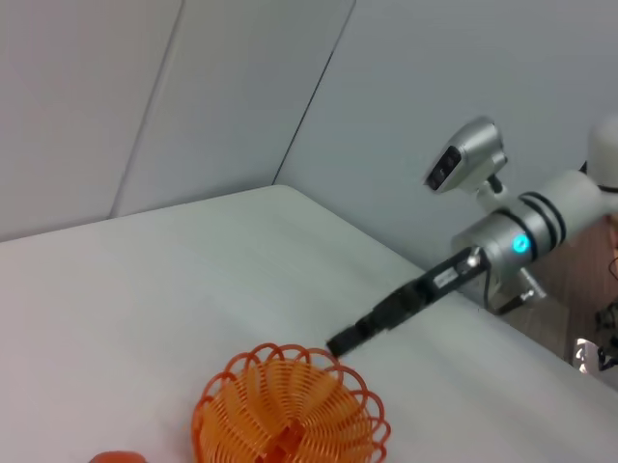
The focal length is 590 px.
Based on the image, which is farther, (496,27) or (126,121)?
(496,27)

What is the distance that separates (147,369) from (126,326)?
0.166 ft

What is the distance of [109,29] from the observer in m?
0.481

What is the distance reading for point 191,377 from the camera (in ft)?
1.513

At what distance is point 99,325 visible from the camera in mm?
471

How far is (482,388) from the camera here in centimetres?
63.5

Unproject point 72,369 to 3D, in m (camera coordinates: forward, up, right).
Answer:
(0.419, -0.096, -0.162)

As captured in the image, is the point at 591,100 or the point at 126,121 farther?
the point at 591,100

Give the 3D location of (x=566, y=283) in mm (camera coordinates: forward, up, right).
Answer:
(2837, -235, 1260)

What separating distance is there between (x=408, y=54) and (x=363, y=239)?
0.266 m

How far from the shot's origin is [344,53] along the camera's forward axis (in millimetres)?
846

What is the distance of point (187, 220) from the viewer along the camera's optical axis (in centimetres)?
68.9

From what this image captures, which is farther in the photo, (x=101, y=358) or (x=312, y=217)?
(x=312, y=217)

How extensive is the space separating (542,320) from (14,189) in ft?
7.165

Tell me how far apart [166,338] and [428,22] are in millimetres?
546

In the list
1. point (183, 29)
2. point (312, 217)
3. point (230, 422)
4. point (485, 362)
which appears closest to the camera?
point (230, 422)

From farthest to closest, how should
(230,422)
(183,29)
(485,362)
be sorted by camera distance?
(485,362), (183,29), (230,422)

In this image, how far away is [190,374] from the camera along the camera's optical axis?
46.3cm

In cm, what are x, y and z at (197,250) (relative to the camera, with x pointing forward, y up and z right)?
(63.7, -1.8, -11.4)

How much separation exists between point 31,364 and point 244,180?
18.68 inches

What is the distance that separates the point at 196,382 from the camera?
458mm

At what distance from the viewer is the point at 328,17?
2.572 ft

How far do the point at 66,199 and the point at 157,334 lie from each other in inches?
6.52
